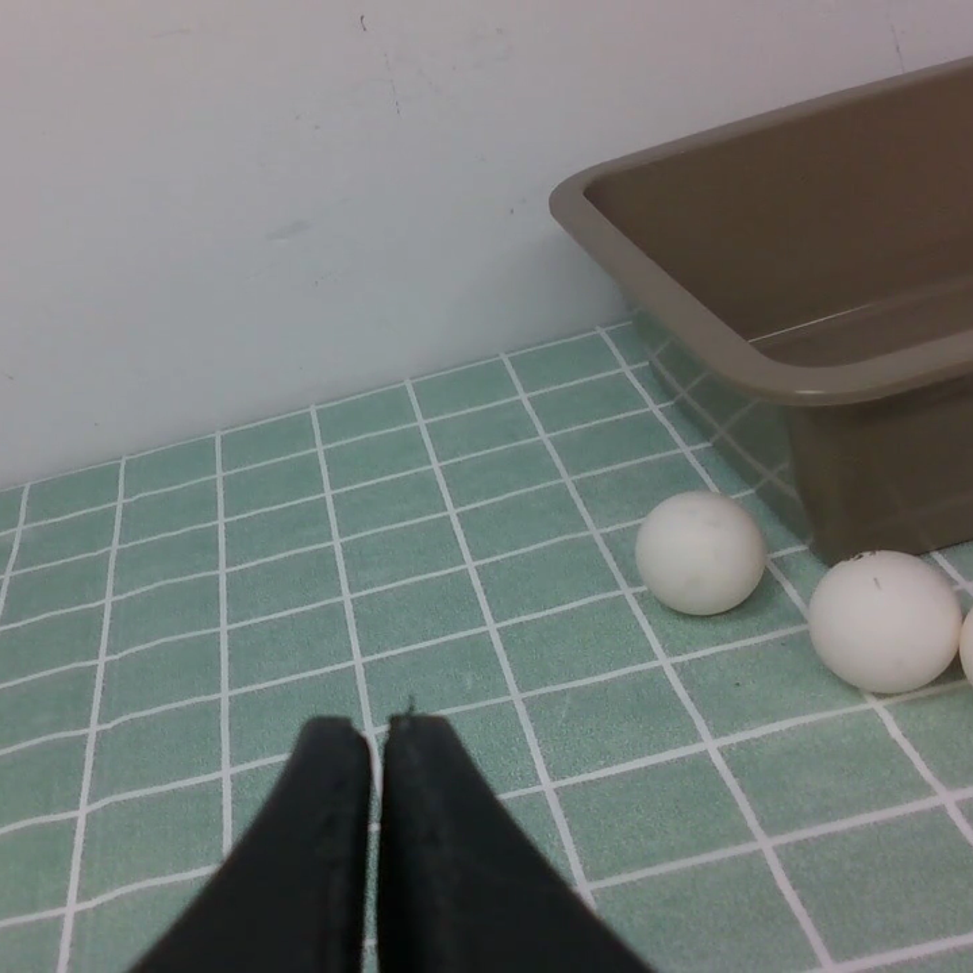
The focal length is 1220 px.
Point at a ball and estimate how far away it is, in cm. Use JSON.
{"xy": [700, 552], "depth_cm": 37.9}
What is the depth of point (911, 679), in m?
0.337
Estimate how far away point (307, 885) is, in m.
0.084
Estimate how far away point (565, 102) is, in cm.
54.5
